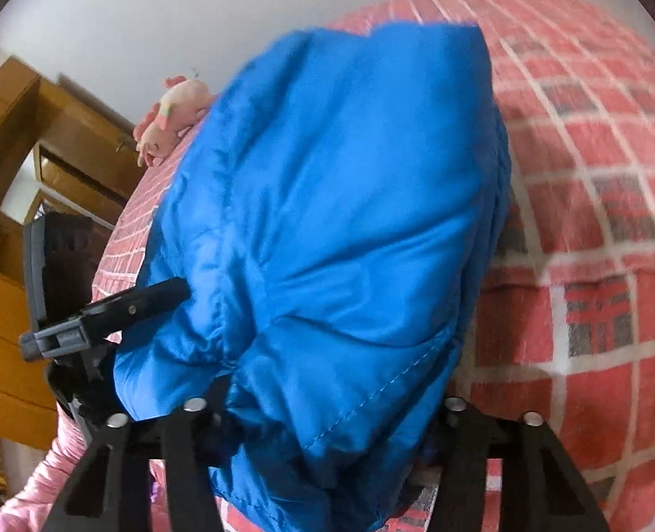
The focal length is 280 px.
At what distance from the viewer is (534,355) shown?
3.61 inches

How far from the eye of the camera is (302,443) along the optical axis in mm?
71

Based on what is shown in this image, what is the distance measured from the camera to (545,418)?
0.252 ft

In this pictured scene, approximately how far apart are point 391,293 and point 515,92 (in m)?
0.207

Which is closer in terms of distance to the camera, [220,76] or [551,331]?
[551,331]

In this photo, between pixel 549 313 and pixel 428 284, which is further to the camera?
pixel 549 313

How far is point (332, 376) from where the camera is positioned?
0.258 feet

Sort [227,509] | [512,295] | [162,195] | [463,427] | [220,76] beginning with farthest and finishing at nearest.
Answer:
[220,76] > [162,195] > [227,509] > [512,295] > [463,427]

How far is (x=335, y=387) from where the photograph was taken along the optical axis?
0.250 feet

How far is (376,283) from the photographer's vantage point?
0.081 meters

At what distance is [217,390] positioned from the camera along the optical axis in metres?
0.086

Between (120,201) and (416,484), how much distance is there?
11.568 ft

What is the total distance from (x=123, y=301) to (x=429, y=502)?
0.198m

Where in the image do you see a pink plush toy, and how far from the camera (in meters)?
(171, 120), 0.648 meters

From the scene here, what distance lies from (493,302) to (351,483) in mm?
97

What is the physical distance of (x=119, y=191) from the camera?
2164 mm

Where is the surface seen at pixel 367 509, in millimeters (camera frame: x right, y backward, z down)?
(14, -67, 82)

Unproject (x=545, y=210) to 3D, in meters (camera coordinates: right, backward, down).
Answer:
(0.115, -0.113, -0.031)
